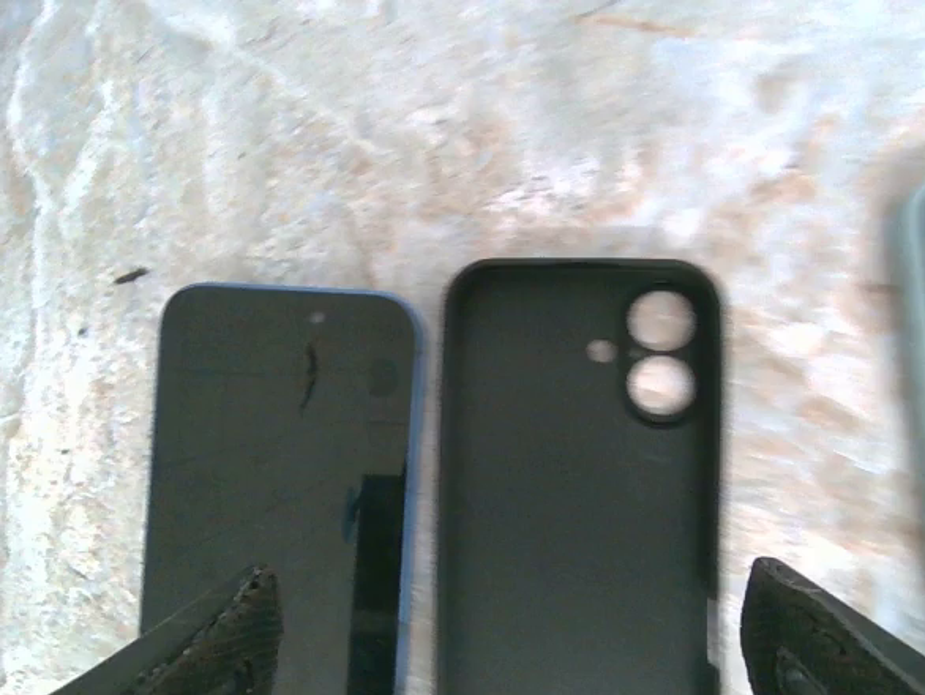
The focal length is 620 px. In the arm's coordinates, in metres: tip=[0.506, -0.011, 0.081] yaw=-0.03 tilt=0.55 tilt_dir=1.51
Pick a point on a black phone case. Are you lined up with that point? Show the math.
Black phone case: pixel (580, 501)
Going straight down, the gripper lands at: (506, 524)
Gap right in the picture ≈ 0.020 m
Gap up in the picture ≈ 0.007 m
Picture right, in the arm's axes = (cos(yaw), sin(yaw)) = (cos(-0.03), sin(-0.03)) = (1.000, -0.030)
Picture up, in the arm's axes = (-sin(yaw), cos(yaw)) = (0.030, 1.000)
Move = gap right * picture right + gap up * picture up = 0.020 * (1.000, -0.030) + 0.007 * (0.030, 1.000) = (0.020, 0.006) m
Goal = tip + move = (0.506, -0.011) + (0.020, 0.006) = (0.526, -0.005) m
Length of the move = sqrt(0.020^2 + 0.006^2) = 0.021 m
Lined up (within 0.02 m)? 0.021 >= 0.02, so no
